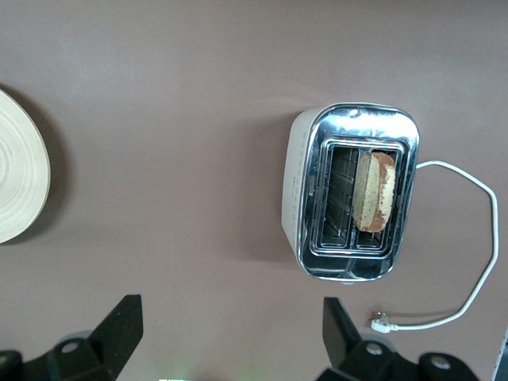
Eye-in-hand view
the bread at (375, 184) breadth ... 0.052 meters
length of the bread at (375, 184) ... 0.103 meters
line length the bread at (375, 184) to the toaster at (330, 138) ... 0.081 meters
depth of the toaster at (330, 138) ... 0.397 meters
